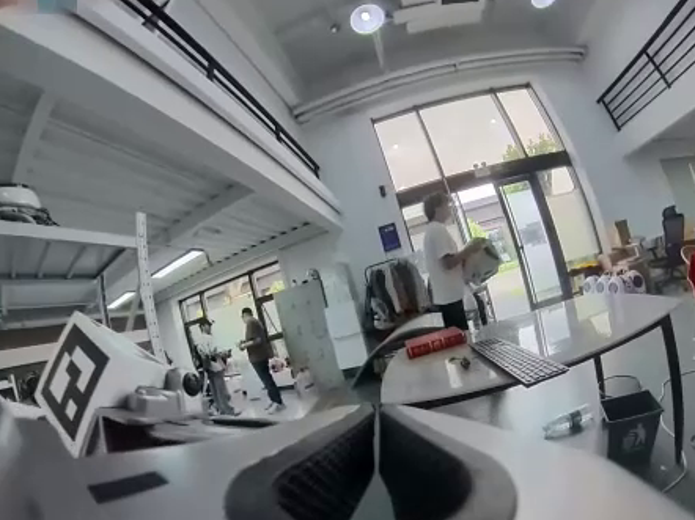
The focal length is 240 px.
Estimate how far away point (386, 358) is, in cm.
278.2
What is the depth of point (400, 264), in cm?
354.6
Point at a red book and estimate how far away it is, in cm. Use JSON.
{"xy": [444, 338], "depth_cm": 101.1}
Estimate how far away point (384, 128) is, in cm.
422.1
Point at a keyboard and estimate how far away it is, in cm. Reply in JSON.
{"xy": [521, 363], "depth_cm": 58.7}
